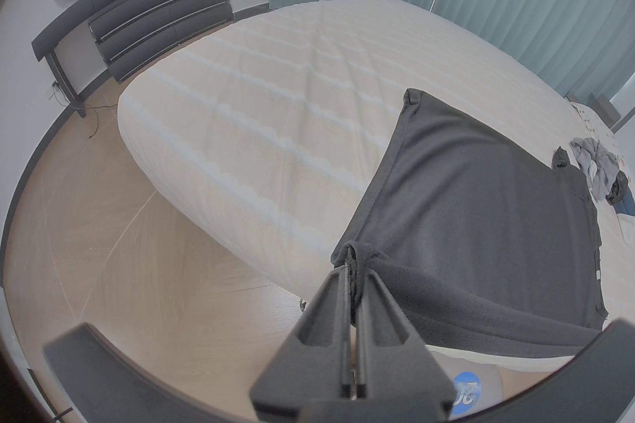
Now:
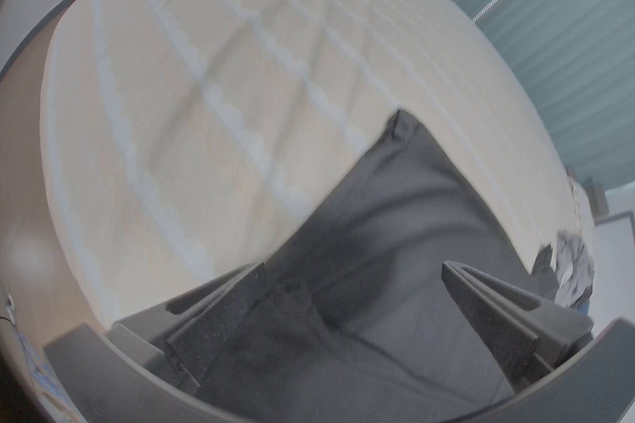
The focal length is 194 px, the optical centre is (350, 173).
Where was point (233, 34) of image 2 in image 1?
[303, 78]
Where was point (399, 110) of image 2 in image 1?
[408, 89]
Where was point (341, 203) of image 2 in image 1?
[401, 136]
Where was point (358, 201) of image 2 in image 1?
[409, 134]
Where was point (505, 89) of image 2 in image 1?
[477, 53]
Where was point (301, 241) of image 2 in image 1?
[392, 154]
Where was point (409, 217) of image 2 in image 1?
[438, 136]
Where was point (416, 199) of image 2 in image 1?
[438, 128]
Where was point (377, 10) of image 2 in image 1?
[365, 39]
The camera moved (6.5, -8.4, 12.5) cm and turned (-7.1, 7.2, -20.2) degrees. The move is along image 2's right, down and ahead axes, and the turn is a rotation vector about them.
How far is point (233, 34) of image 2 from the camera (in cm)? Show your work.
In image 1: (303, 78)
Lens distortion: too large to triangulate
Estimated depth: about 14.5 cm
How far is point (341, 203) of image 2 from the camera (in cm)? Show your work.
In image 1: (401, 136)
Lens distortion: small
Corrected for the turn = (401, 136) rotated by (7.1, -7.2, 20.2) degrees = (391, 128)
Parallax in y = 128 - 203 = -75 px
Pixels from centre = 128 - 173 = -45 px
Depth = (focal length * move down - pixels from centre * move ahead) / parallax = (194 * (-8.4) - (-45) * 12.5) / (-75) = (-1629.6 - (-562.5)) / (-75) = -1067.1 / (-75) = 14.2 cm
